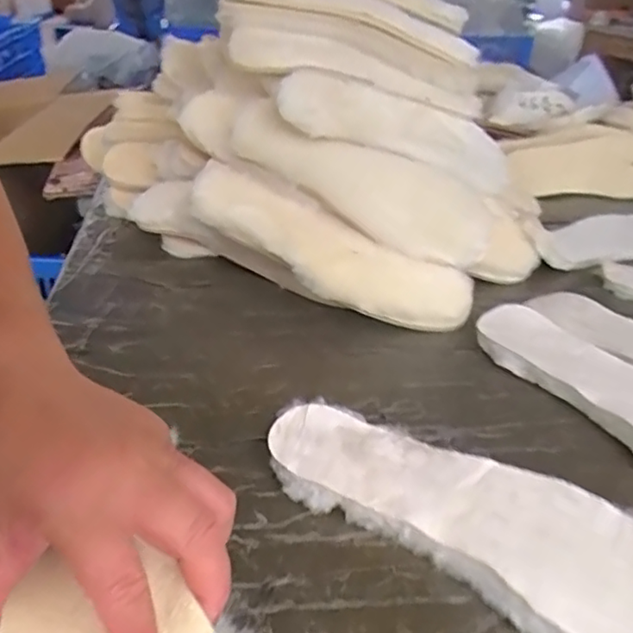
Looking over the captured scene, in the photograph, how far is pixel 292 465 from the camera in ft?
1.169

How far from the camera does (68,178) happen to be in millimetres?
842

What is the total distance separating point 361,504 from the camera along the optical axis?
0.338 meters

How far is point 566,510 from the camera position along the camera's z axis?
34.2 centimetres

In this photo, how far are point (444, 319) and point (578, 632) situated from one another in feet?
0.928

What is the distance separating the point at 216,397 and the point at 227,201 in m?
0.207

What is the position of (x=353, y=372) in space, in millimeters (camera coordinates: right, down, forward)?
(29, 44, 471)

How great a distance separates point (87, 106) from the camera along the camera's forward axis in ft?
6.676

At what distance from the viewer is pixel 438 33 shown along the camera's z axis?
612 mm

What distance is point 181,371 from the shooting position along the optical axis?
1.498 feet

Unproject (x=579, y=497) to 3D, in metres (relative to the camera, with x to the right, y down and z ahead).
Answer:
(0.153, 0.105, 0.350)

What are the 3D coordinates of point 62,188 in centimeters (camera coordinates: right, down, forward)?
(-35.8, -18.1, 84.5)

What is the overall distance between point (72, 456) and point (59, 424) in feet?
0.066

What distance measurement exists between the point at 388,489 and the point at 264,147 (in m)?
0.364

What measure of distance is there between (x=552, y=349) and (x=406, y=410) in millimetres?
142

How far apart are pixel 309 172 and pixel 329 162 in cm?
2.1

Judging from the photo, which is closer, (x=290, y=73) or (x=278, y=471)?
(x=278, y=471)

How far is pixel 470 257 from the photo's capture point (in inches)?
21.38

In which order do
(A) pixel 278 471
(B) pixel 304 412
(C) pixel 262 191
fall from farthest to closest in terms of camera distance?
(C) pixel 262 191 → (B) pixel 304 412 → (A) pixel 278 471

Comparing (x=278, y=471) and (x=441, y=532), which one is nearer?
(x=441, y=532)

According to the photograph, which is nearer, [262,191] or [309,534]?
[309,534]

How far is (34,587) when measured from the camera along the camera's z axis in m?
0.248

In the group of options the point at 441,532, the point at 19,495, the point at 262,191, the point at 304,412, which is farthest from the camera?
the point at 262,191
